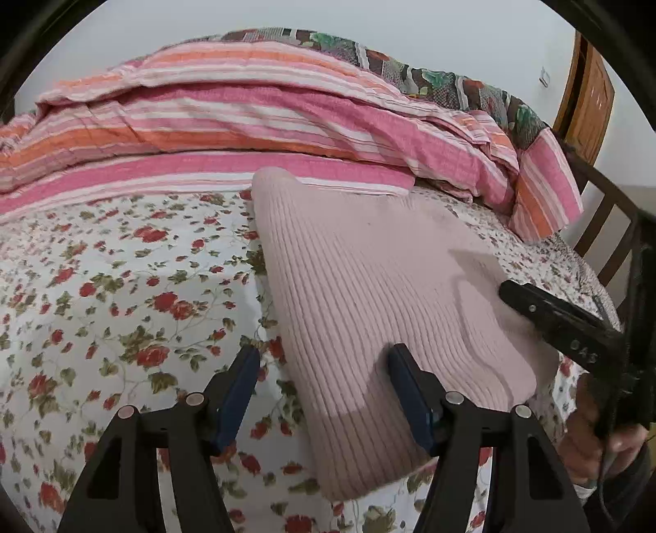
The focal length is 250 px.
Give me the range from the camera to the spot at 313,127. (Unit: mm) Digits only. 332
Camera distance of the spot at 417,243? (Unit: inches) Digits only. 8.0
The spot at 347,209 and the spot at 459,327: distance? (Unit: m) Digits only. 0.139
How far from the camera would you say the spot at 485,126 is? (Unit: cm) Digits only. 41.1
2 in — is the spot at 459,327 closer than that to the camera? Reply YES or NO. NO
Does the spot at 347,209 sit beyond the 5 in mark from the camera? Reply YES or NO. YES
